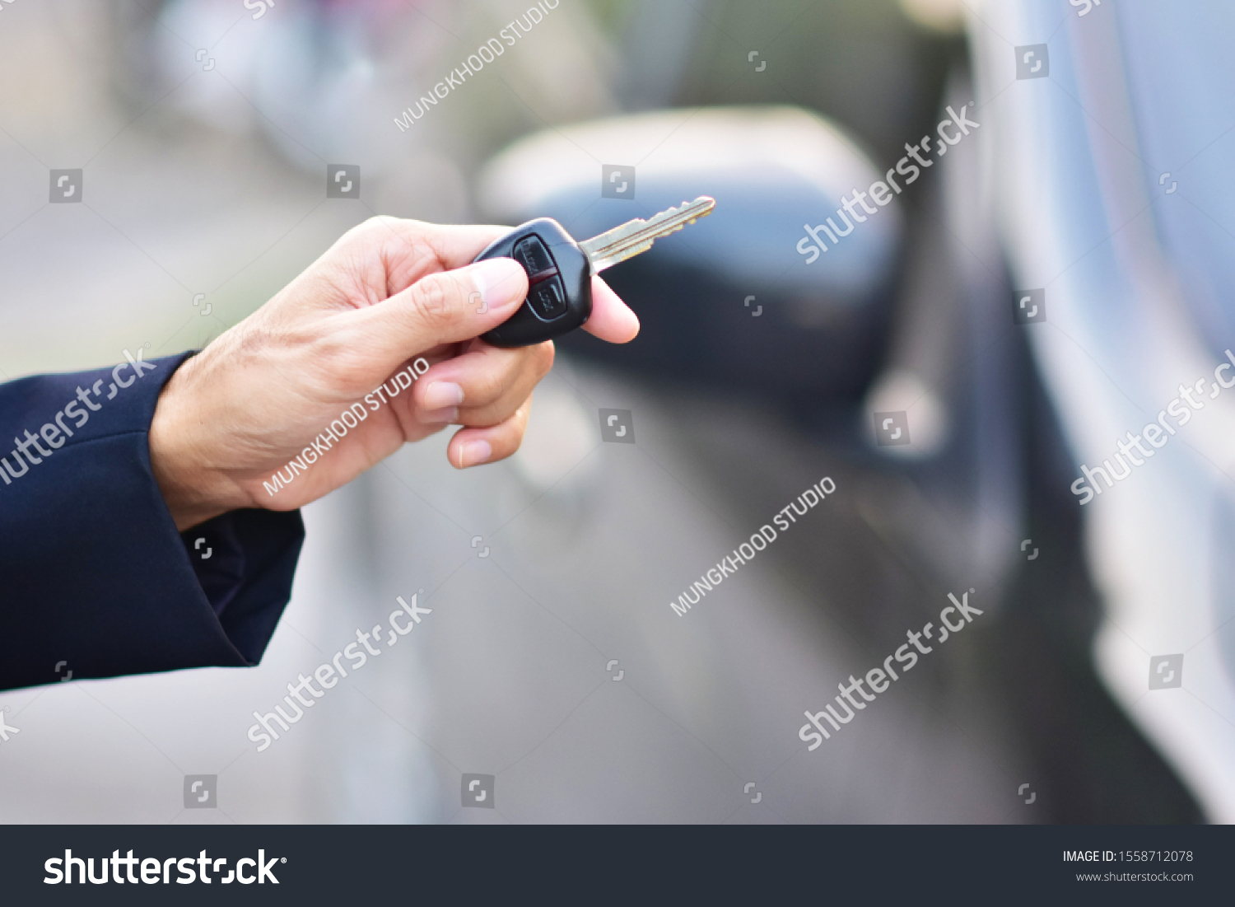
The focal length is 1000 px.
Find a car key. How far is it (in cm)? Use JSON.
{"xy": [573, 269], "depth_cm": 27.8}
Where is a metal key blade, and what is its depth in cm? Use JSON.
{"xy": [642, 234], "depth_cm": 28.8}
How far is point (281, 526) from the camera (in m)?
0.329
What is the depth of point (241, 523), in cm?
32.4
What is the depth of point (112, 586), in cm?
27.9
